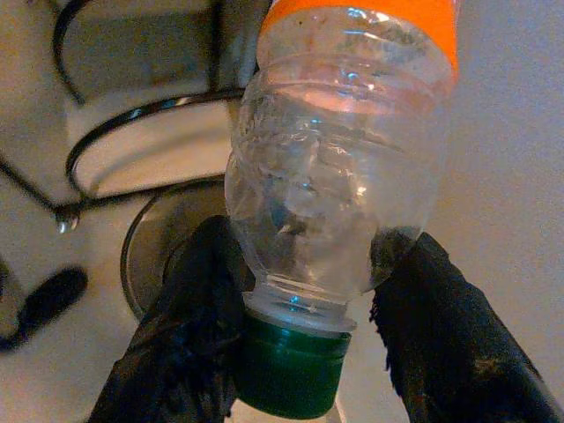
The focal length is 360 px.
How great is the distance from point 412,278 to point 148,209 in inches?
28.41

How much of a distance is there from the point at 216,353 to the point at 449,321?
0.04 metres

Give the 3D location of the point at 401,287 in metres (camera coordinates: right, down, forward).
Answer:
(0.025, 0.017, 0.075)

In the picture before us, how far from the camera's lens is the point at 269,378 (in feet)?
0.23

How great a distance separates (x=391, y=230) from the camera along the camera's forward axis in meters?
0.07

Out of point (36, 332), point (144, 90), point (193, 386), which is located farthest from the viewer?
point (144, 90)

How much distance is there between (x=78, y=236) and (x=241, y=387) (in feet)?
2.38

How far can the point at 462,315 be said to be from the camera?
0.06 meters

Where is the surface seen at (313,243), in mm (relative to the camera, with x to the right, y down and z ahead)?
(6, 8, 73)

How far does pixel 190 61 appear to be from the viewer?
0.84m

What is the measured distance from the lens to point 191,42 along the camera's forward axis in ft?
2.78

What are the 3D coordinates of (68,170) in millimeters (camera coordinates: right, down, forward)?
(-328, -56, 544)

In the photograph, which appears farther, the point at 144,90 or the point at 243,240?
the point at 144,90

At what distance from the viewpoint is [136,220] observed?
2.355ft

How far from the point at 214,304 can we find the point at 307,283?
2.0 cm

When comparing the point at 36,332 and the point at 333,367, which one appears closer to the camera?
the point at 333,367

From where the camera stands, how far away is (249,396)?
0.07 meters

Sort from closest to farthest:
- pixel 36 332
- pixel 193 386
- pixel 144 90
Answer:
pixel 193 386, pixel 36 332, pixel 144 90

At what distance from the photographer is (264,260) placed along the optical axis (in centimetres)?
7.8

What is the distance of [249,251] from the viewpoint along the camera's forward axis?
0.08 meters

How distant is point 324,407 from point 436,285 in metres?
0.04
